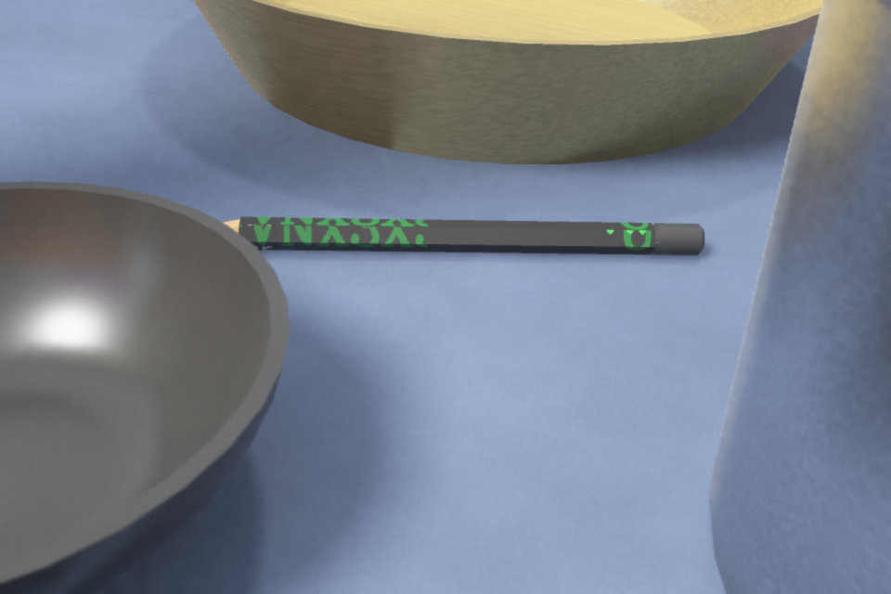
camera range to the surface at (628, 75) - 25.4 centimeters.
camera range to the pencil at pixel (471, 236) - 23.5 centimeters.
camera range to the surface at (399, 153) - 28.6 centimeters.
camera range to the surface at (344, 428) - 18.3 centimeters.
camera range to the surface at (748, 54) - 26.6 centimeters.
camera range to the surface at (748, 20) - 36.7 centimeters.
